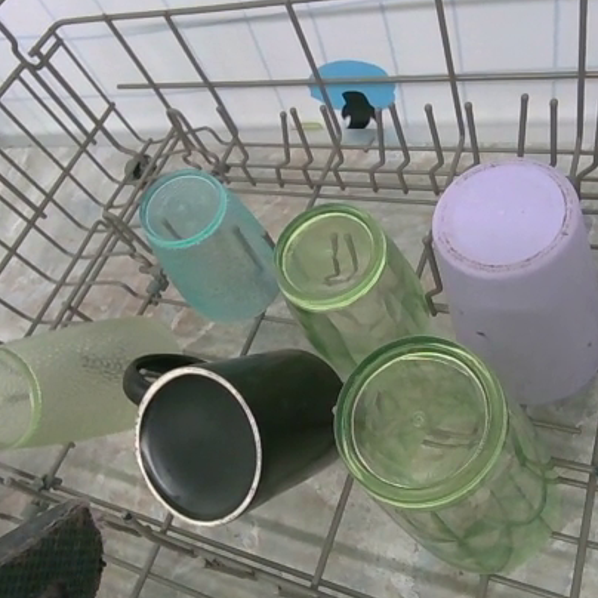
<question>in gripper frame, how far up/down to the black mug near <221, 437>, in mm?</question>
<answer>down by 103 mm</answer>
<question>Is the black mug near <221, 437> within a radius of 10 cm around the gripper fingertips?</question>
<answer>no</answer>
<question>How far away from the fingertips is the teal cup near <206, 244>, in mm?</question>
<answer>about 280 mm</answer>
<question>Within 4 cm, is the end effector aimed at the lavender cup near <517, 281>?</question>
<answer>no</answer>
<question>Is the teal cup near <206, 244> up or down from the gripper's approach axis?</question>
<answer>down</answer>
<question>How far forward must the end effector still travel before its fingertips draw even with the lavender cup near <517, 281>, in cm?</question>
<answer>about 14.6 cm</answer>
